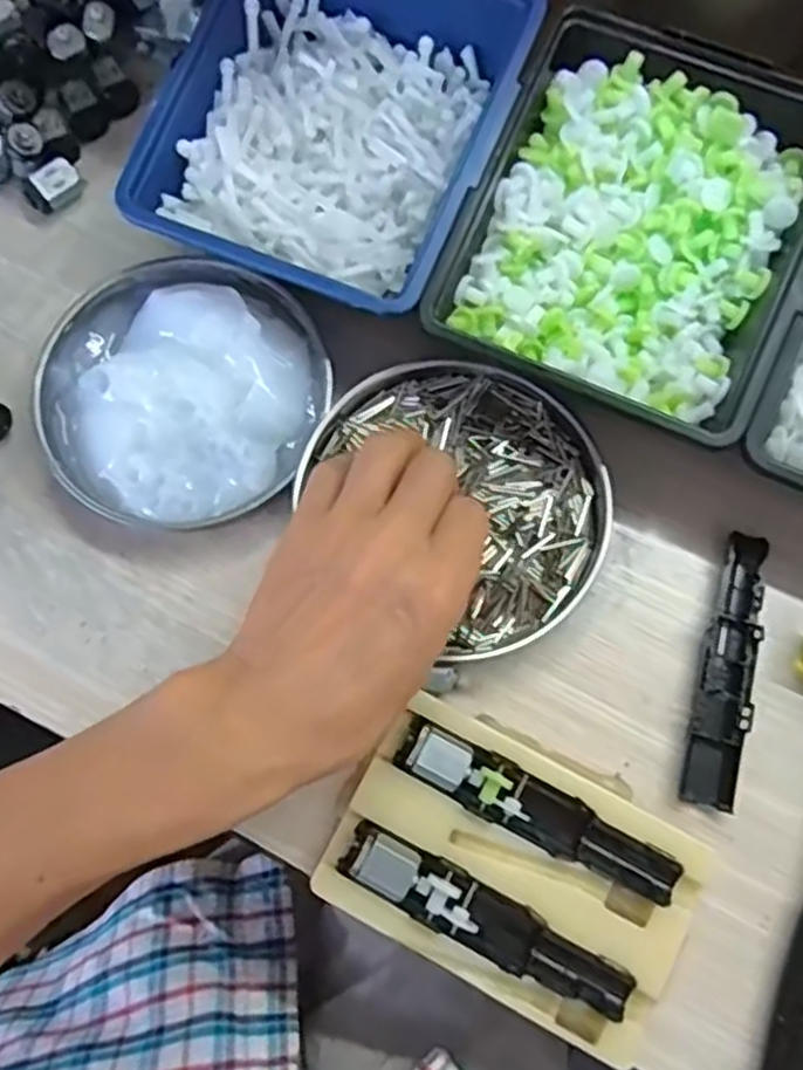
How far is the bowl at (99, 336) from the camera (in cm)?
37.6
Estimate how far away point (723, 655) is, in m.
0.350
